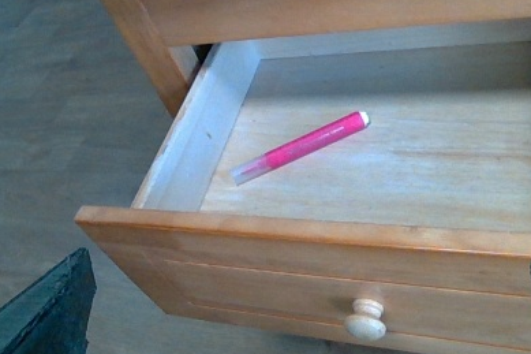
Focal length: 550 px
The left/right gap between the gripper fingers and the whole drawer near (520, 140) measures 19.4 cm right.
Projected onto the approach axis, the distance from the fingertips to the whole drawer comes to 29.3 cm.
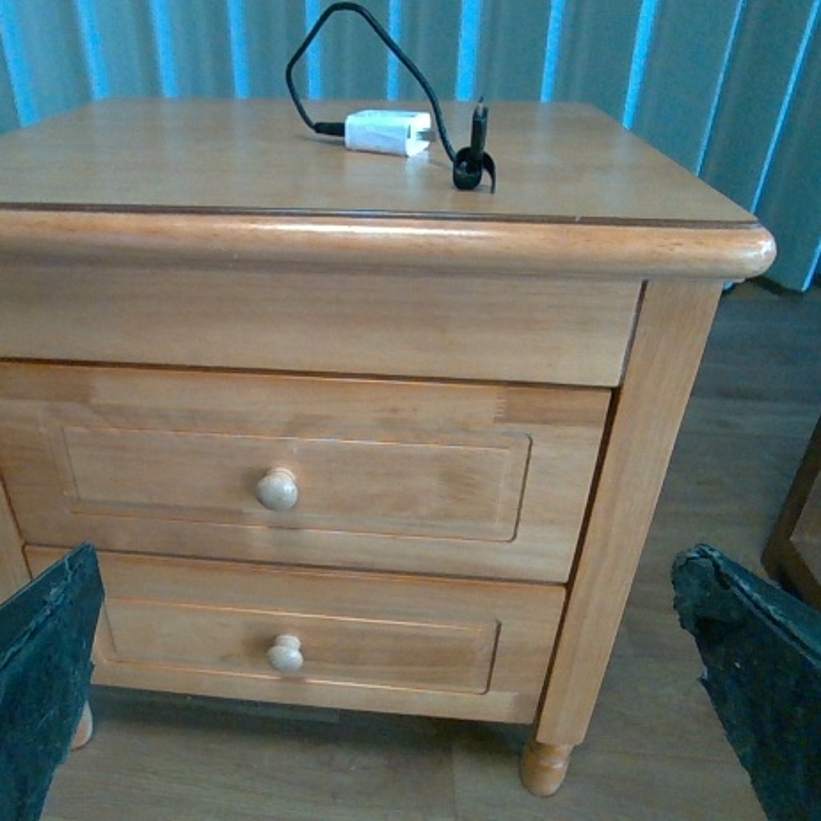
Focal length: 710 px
The left/right gap between the gripper fingers and the whole drawer near (455, 478) measures 7.4 cm right.
Projected onto the approach axis, the distance from the fingertips to the whole drawer near (455, 478) comes to 28.0 cm.
